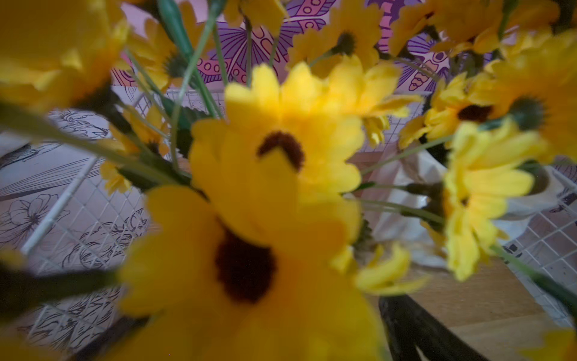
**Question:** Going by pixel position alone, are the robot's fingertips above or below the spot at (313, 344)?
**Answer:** Above

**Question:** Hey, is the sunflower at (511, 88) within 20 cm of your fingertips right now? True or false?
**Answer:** True

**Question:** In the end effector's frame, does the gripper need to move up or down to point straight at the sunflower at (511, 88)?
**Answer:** Up

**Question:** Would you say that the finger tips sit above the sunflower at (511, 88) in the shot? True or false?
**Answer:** False

